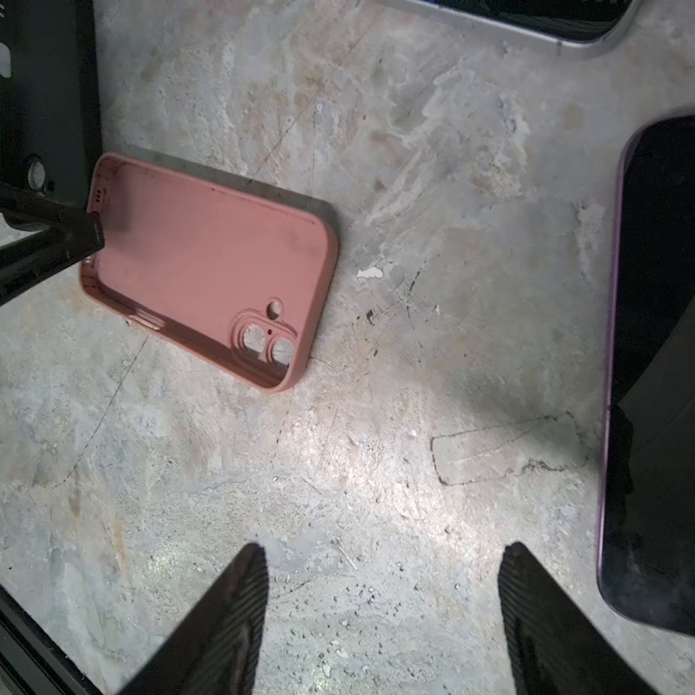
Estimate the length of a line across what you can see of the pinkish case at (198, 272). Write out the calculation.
Real span ≈ 7.6 cm
Edges: (176, 343), (225, 187)
Apparent span = √((225 - 176)² + (343 - 187)²) = 164 px
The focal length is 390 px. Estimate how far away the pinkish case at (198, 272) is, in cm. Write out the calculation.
Depth = focal length · real span / apparent span = 390 · 7.6 / 164 = 18.1 cm
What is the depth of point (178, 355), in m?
0.204
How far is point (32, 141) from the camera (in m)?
0.235
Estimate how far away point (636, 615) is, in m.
0.127
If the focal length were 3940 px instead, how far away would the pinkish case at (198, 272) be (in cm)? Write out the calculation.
Depth = focal length · real span / apparent span = 3940 · 7.6 / 164 = 182.6 cm
